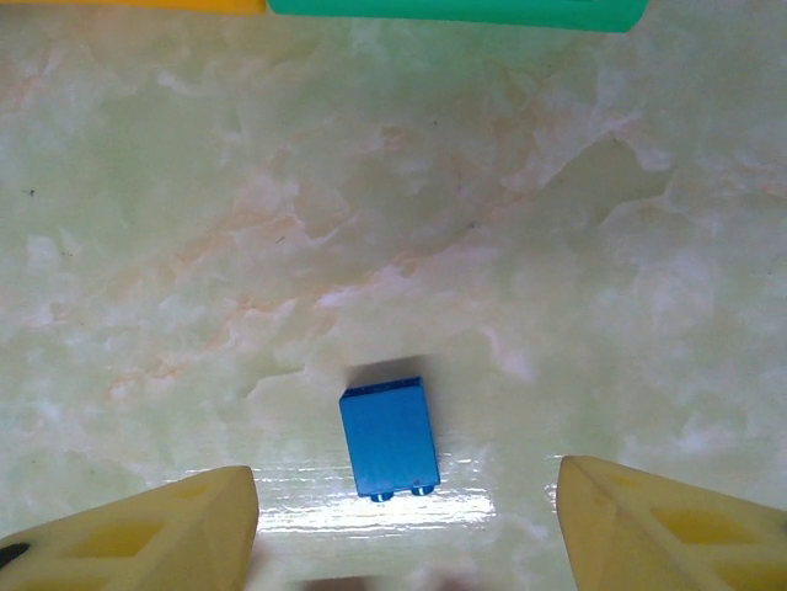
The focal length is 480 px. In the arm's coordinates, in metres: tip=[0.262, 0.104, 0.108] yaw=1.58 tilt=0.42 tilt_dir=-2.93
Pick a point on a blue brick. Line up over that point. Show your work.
Blue brick: at (390, 437)
Spot straight below the gripper: (424, 389)
Gap right in the picture: about -0.013 m
Gap up in the picture: about -0.018 m
Picture right, in the arm's axes = (cos(yaw), sin(yaw)) = (cos(1.58), sin(1.58)) = (-0.009, 1.000)
Picture up, in the arm's axes = (-sin(yaw), cos(yaw)) = (-1.000, -0.009)
Move = gap right * picture right + gap up * picture up = -0.013 * (-0.009, 1.000) + (-0.018) * (-1.000, -0.009) = (0.018, -0.013) m
Goal = tip + move = (0.262, 0.104) + (0.018, -0.013) = (0.280, 0.091) m
Distance to move = sqrt(0.018^2 + (-0.013)^2) = 0.022 m
Lined up before the move (within 0.02 m)? 0.022 >= 0.02, so no
